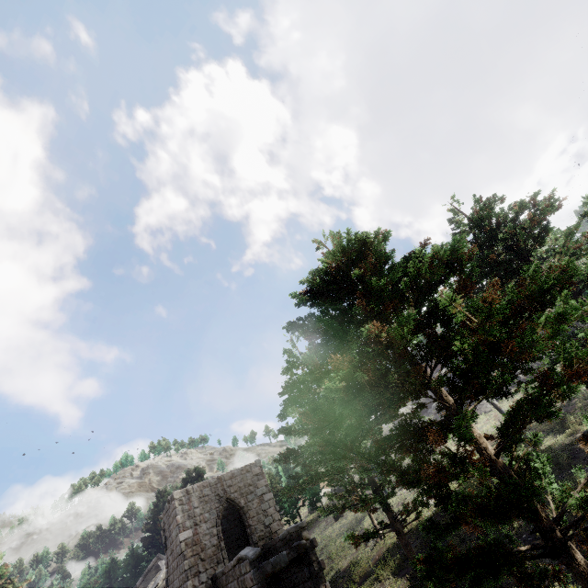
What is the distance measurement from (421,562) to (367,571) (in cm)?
1592

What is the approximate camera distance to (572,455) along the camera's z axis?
14055 mm

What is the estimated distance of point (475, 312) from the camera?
379 cm

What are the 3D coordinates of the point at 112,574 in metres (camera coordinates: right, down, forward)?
(-28.14, 43.53, 45.59)

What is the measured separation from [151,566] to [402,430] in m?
42.1

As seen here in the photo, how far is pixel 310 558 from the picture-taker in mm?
13961

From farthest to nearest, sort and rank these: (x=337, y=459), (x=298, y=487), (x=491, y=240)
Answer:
1. (x=491, y=240)
2. (x=298, y=487)
3. (x=337, y=459)

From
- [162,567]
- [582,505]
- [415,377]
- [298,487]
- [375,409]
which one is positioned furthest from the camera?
[162,567]

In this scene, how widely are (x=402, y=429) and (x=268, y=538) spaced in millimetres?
17575

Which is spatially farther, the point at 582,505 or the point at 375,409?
the point at 375,409

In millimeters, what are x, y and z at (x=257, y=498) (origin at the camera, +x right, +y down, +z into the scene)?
(-2370, 13352, 19203)

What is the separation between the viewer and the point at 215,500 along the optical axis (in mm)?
18141

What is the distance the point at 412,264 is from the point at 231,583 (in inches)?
659

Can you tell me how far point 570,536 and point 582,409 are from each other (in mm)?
18878

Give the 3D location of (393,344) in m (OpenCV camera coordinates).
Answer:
(1.40, 0.70, 4.12)

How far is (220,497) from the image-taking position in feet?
60.3

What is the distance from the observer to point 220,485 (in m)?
18.8

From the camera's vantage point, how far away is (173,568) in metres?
17.3

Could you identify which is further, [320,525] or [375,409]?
[320,525]

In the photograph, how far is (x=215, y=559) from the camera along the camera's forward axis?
16125 millimetres

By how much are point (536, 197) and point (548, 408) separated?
1177cm

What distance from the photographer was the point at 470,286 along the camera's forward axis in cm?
518

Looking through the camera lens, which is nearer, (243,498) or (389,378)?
(389,378)
